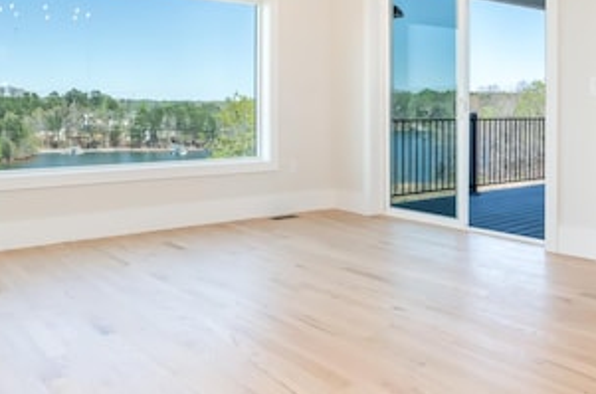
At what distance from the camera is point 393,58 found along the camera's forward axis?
5.71 m

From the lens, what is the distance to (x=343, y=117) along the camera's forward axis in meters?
6.06

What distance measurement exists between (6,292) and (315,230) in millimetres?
2446

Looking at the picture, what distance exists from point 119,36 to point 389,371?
3731mm

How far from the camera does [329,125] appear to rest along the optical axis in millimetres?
6150

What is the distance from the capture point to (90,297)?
3.30 meters

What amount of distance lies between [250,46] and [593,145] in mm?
3141

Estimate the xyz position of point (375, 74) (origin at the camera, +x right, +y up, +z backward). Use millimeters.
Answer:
(745, 1200, -5716)

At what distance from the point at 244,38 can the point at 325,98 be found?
103 cm

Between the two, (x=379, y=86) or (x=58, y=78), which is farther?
(x=379, y=86)

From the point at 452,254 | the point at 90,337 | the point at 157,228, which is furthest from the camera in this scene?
the point at 157,228

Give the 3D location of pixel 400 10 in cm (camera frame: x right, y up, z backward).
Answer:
(99, 180, -561)

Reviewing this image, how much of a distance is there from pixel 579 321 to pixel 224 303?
1.72m

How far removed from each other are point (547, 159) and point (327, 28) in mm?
2646

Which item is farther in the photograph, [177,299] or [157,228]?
[157,228]

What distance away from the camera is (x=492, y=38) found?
512 centimetres

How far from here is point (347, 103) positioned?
601 cm

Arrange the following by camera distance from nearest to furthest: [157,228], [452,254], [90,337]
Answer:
[90,337] → [452,254] → [157,228]

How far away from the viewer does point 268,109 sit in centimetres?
572

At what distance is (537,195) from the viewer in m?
7.10

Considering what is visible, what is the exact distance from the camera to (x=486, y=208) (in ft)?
20.1

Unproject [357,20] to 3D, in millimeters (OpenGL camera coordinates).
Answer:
(586, 1747, -5767)

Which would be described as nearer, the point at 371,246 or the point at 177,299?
the point at 177,299
